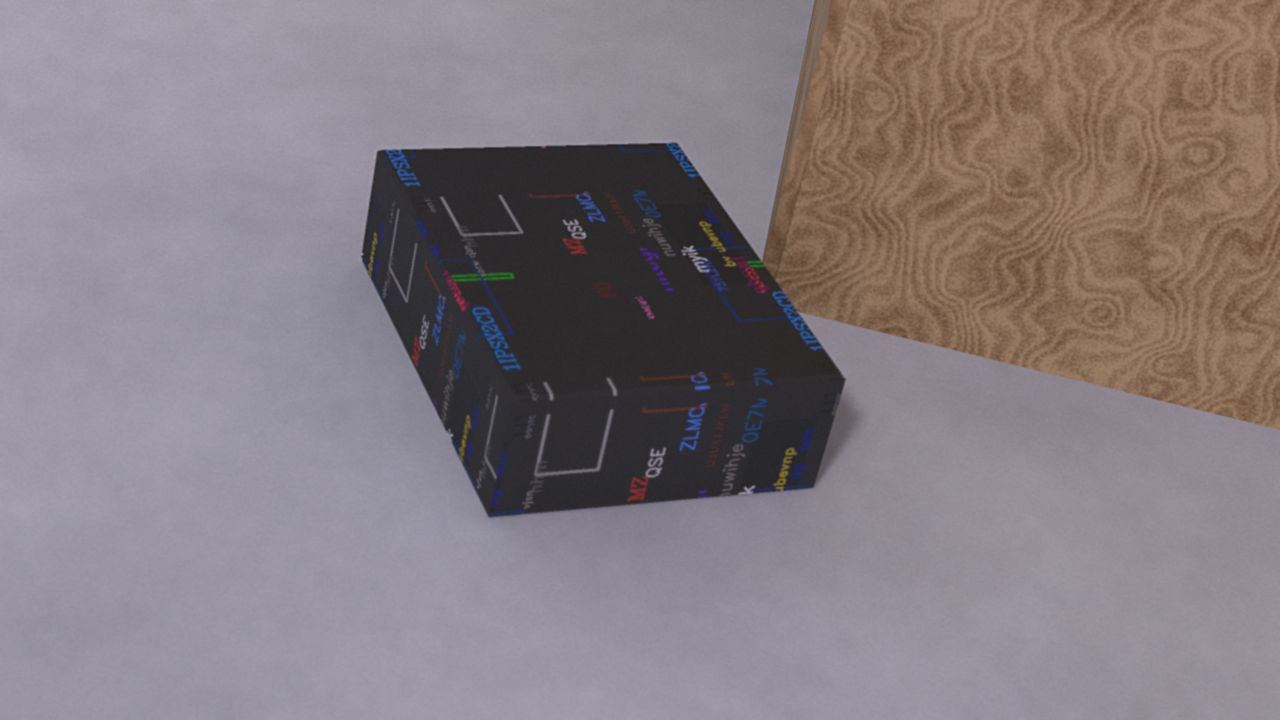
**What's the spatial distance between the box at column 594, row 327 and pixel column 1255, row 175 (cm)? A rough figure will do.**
Just about 15 cm.

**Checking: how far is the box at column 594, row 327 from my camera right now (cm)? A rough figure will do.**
Around 47 cm.

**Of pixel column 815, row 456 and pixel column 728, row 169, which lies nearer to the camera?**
Pixel column 815, row 456 is closer to the camera.

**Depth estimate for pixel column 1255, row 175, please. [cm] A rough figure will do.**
Somewhere near 51 cm.

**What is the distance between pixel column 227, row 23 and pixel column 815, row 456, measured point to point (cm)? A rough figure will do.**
Straight line: 21 cm.

